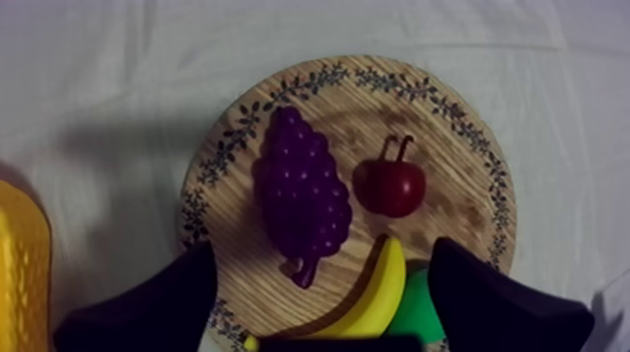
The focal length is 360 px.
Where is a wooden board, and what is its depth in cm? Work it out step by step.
Pixel: (366, 98)
Edge pixels: (301, 64), (363, 268)
Size in pixels = sqrt((363 - 301)**2 + (268 - 64)**2) = 213 px
Actual size ~ 19.0 cm
Distance = focal length * actual size / size in pixels = 360 * 19.0 / 213 = 32.1 cm
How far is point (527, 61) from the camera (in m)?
0.37
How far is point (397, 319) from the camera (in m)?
0.29
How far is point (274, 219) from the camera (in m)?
0.27
